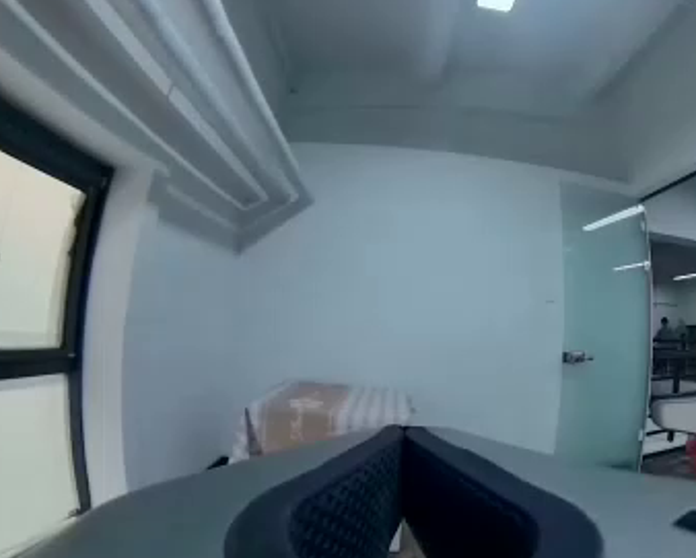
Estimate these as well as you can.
Q1. Could you estimate how far the point at 198,171 is from the camera?
A1. 1.64 m or so.

Q2. The point at 509,155: less than 4 m from camera? (Y/N)
A2. Y.

Q3. Estimate how far from the lens the point at 328,165 is.
A3. About 2.30 m.

